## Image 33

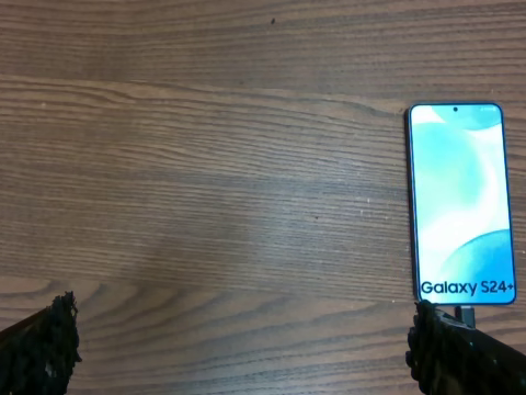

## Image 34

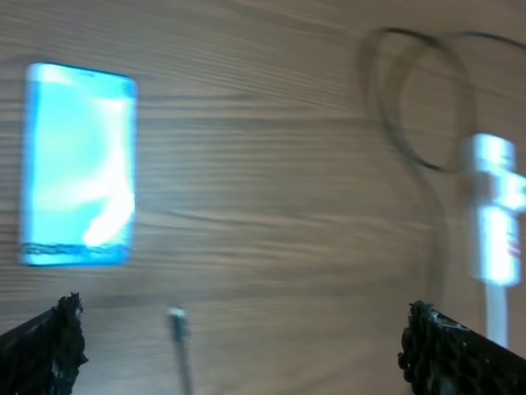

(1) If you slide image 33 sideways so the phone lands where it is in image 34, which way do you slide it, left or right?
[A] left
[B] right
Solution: A
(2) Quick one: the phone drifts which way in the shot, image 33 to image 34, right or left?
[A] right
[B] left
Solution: B
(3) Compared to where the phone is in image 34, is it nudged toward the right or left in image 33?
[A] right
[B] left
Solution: A
